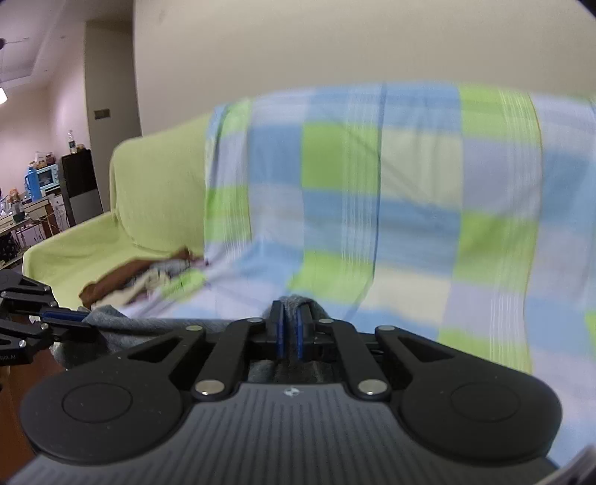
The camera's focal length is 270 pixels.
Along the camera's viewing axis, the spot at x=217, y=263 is 68.6 centimetres out.
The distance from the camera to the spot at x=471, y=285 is 45.7 centimetres.
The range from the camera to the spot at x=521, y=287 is 39.2 centimetres.
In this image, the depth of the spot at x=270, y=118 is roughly 59.9 centimetres.
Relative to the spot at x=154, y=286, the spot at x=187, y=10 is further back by 27.7 centimetres.
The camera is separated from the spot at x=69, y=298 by 66.1 centimetres.
